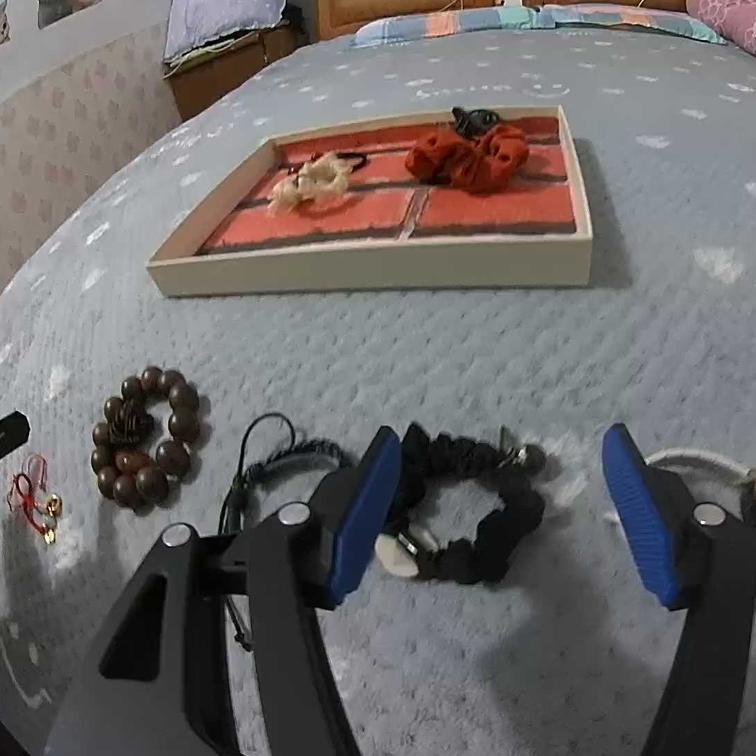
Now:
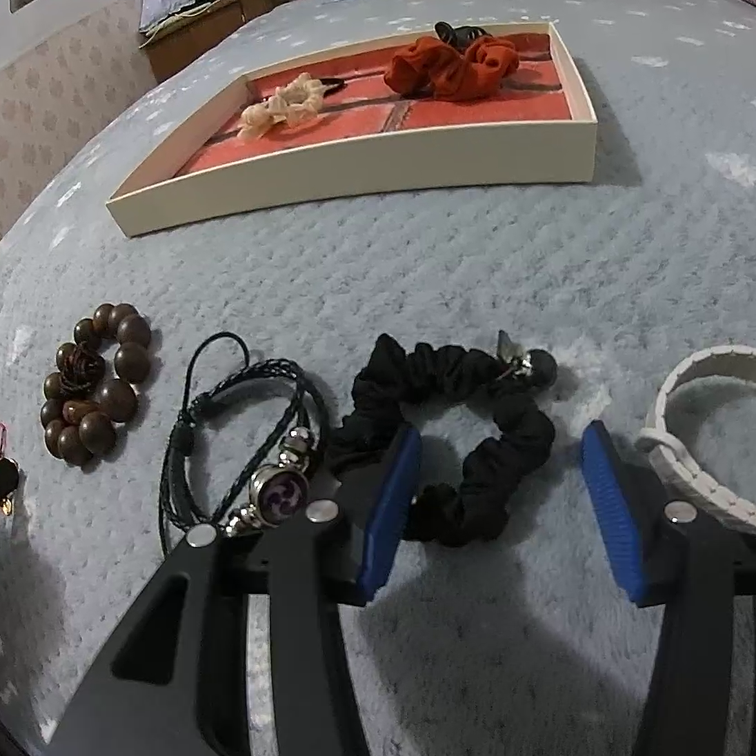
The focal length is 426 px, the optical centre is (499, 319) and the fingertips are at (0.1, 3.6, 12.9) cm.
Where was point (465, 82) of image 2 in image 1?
[479, 175]
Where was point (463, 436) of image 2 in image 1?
[472, 507]
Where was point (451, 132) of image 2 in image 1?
[466, 244]
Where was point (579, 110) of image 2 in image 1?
[579, 213]
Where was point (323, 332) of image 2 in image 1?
[357, 417]
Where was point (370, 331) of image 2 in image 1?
[397, 420]
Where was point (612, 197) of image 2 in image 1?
[604, 301]
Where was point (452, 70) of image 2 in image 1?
[467, 164]
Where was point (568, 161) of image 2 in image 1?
[566, 270]
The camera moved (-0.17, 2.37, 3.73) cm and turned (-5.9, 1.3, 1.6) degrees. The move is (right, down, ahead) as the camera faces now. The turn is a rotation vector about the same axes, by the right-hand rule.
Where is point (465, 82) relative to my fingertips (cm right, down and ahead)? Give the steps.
Match in image 1: (479, 175)
Lens distortion: too large to triangulate
Depth by eye ~ 26.3 cm
Right of the camera ~ -2.4 cm
Down from the camera ~ -16.5 cm
Offset = (right, down, depth) - fingertips = (-2.4, -16.5, 26.3) - (0.1, 3.6, 12.9) = (-2.5, -20.1, 13.4) cm
Between the fingers? no
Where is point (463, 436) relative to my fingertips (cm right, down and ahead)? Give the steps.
Match in image 1: (472, 507)
Lens distortion: too large to triangulate
Depth by eye ~ 12.7 cm
Right of the camera = (x - centre x) * depth / focal length = (463 - 499) * 12.7 / 426 = -1.1 cm
Down from the camera = (y - centre y) * depth / focal length = (436 - 319) * 12.7 / 426 = 3.5 cm
Offset = (right, down, depth) - fingertips = (-1.1, 3.5, 12.7) - (0.1, 3.6, 12.9) = (-1.2, -0.1, -0.2) cm
Between the fingers? yes
